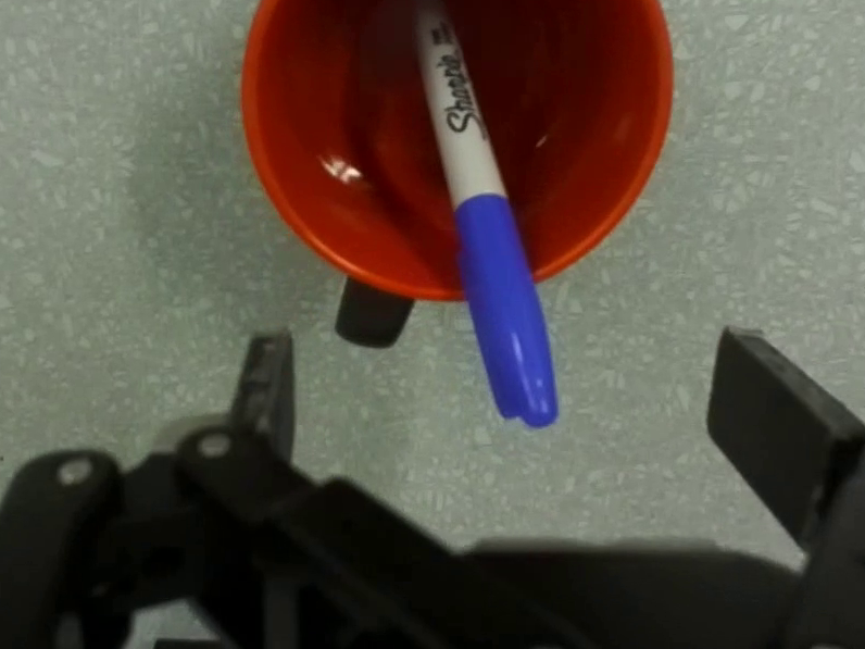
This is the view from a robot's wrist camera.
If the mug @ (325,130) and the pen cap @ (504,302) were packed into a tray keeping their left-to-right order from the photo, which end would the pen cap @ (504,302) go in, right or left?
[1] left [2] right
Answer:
2
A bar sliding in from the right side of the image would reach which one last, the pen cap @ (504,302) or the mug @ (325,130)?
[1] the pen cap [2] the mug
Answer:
2
